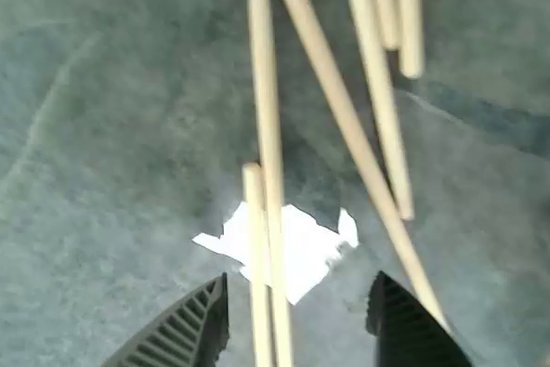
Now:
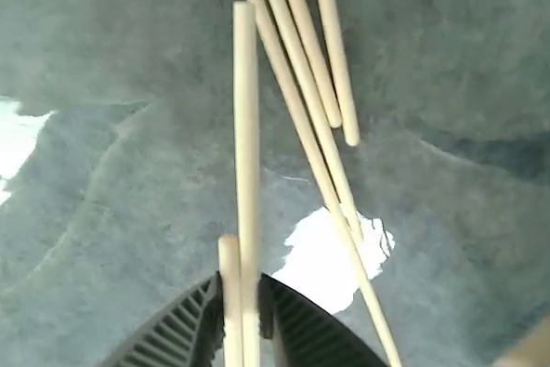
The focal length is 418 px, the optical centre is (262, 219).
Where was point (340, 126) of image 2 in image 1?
[396, 49]
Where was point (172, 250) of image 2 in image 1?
[148, 225]
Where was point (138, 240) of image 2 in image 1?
[99, 211]
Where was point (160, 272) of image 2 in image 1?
[130, 256]
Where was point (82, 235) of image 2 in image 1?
[13, 204]
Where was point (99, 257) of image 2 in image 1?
[41, 236]
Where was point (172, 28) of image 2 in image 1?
out of view
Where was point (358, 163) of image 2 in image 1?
[411, 105]
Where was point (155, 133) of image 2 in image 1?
[125, 49]
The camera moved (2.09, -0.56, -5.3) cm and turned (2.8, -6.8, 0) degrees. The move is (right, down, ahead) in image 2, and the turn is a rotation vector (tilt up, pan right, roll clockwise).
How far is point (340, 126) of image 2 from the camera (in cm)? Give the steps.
Same point in image 1: (396, 49)
Lens distortion: small
Corrected for the turn = (396, 49) rotated by (-2.8, 6.8, 0) degrees = (450, 65)
Shift in x = 450 − 340 = 110 px
Pixels from centre = 450 − 262 = 188 px
Depth = (focal length × move right − pixels from centre × move ahead) ÷ shift = (418 × 2.09 − 188 × (-5.3)) ÷ 110 = (873.62 − (-996.4)) ÷ 110 = 1870.02 ÷ 110 = 17.0 cm
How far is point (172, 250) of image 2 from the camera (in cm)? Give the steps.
Same point in image 1: (148, 225)
Lens distortion: small
Corrected for the turn = (148, 225) rotated by (-2.8, 6.8, 0) degrees = (200, 245)
Shift in x = 200 − 172 = 28 px
Pixels from centre = 200 − 262 = -62 px
Depth = (focal length × move right − pixels from centre × move ahead) ÷ shift = (418 × 2.09 − (-62) × (-5.3)) ÷ 28 = (873.62 − 328.6) ÷ 28 = 545.02 ÷ 28 = 19.5 cm
